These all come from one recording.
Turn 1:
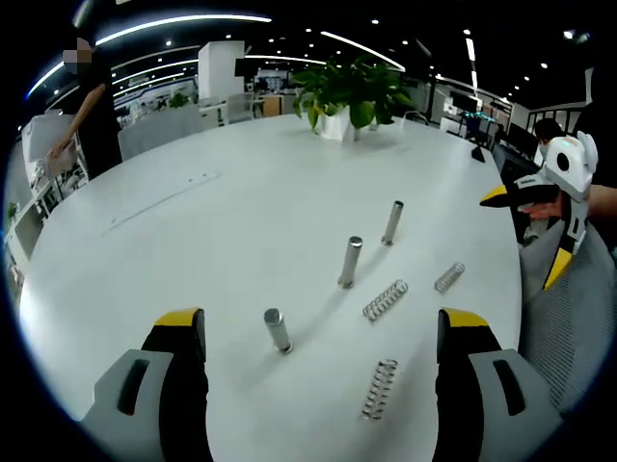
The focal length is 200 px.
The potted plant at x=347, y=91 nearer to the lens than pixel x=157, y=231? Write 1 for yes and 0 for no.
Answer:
0
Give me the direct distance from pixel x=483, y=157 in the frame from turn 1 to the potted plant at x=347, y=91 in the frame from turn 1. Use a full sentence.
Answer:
The vector from pixel x=483, y=157 in the frame from turn 1 to the potted plant at x=347, y=91 in the frame from turn 1 has a length of 75.8 cm.
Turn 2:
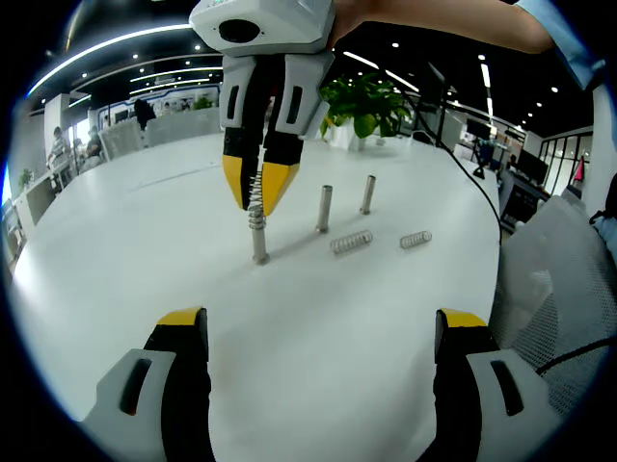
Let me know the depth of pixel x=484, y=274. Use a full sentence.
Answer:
Pixel x=484, y=274 appears at a camera distance of 20.2 cm.
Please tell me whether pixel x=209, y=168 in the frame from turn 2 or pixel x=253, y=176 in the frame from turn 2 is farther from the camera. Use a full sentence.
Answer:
Of the two, pixel x=209, y=168 in the frame from turn 2 and pixel x=253, y=176 in the frame from turn 2, the farther is pixel x=209, y=168 in the frame from turn 2.
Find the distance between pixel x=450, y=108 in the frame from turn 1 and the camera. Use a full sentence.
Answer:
The distance from the camera to pixel x=450, y=108 in the frame from turn 1 is 392.1 cm.
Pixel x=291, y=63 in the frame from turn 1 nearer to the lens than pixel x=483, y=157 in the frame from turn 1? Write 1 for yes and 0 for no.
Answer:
0
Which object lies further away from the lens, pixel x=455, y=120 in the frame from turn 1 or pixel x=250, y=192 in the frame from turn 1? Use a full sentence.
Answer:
Of pixel x=455, y=120 in the frame from turn 1 and pixel x=250, y=192 in the frame from turn 1, the one farther from the camera is pixel x=455, y=120 in the frame from turn 1.
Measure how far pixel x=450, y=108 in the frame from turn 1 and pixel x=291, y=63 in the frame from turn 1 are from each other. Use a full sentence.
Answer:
The direct distance between pixel x=450, y=108 in the frame from turn 1 and pixel x=291, y=63 in the frame from turn 1 works out to 471.6 cm.
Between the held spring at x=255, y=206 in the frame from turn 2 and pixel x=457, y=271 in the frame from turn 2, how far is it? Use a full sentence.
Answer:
The real-world distance between pixel x=457, y=271 in the frame from turn 2 and the held spring at x=255, y=206 in the frame from turn 2 is approximately 24.3 cm.
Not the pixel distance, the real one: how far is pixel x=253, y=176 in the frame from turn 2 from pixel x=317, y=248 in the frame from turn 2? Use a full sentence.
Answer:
The distance from pixel x=253, y=176 in the frame from turn 2 to pixel x=317, y=248 in the frame from turn 2 is 11.2 cm.
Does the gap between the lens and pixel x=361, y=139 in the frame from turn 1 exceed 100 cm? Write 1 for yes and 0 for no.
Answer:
0
